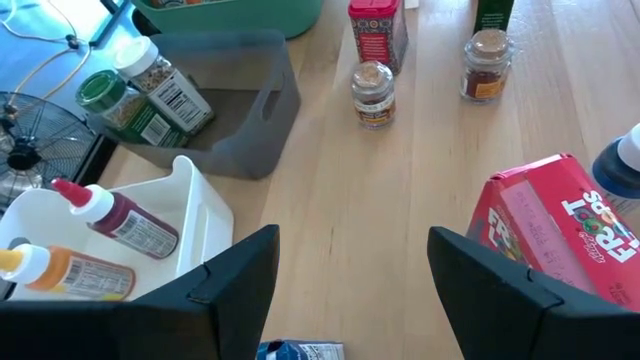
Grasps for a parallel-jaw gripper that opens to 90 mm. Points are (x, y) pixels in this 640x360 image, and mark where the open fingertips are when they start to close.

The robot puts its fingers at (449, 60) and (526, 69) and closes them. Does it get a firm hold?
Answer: Yes

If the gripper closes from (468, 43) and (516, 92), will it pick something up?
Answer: Yes

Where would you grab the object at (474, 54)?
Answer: [[450, 67], [520, 72]]

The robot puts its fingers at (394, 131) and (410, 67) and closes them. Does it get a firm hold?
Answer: No

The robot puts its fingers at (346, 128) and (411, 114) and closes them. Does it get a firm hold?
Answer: No

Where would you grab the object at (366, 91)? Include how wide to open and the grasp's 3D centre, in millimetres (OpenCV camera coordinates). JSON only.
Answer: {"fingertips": [[343, 104], [405, 91]], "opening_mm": 61, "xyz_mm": [50, -84, 318]}

